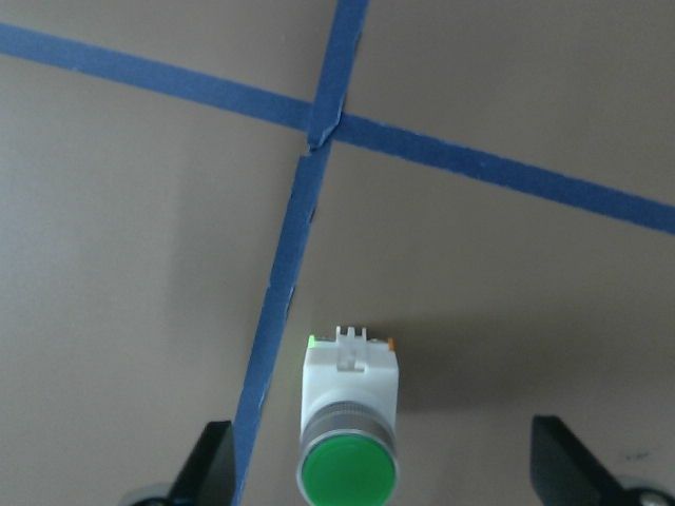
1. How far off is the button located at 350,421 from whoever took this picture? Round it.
Looks like 13 centimeters.
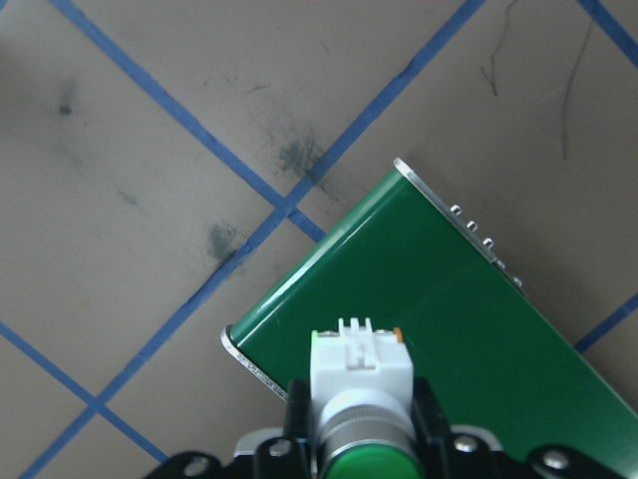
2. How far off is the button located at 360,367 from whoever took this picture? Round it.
Looks like 14 centimeters.
